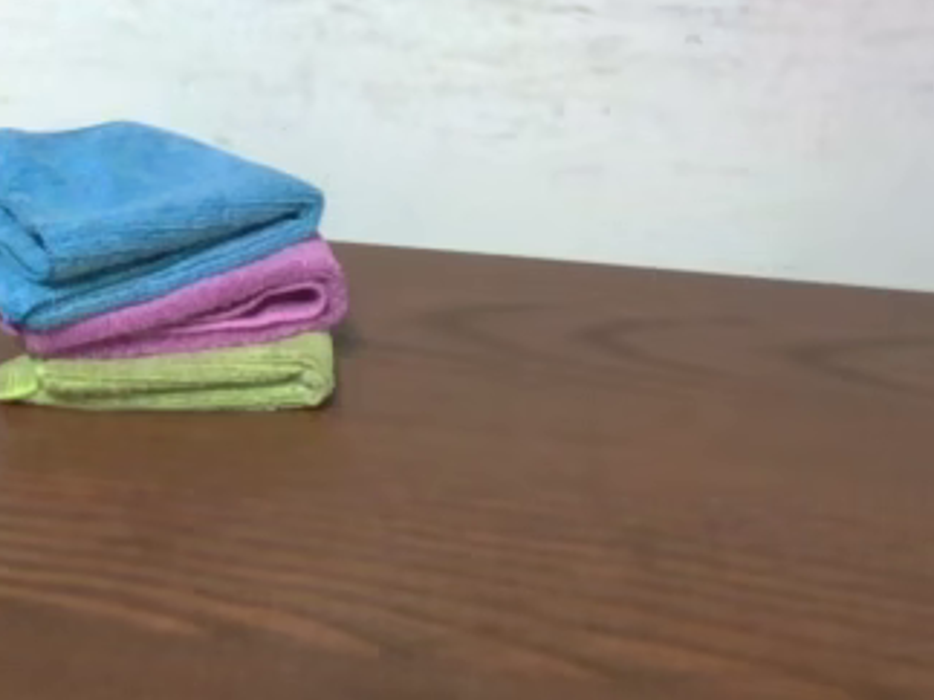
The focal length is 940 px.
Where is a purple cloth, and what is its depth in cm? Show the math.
Position in the image: (273, 299)
Edge pixels: (92, 358), (342, 275)
Apparent size = √((342 - 92)² + (358 - 275)²) = 263 px
True size ≈ 12.1 cm
Depth = focal length × true size / apparent size = 940 × 12.1 / 263 = 43.2 cm
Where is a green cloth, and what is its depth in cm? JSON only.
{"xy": [258, 377], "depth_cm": 43.2}
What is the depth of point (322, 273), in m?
0.443
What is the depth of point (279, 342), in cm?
44.6
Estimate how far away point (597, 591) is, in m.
0.349
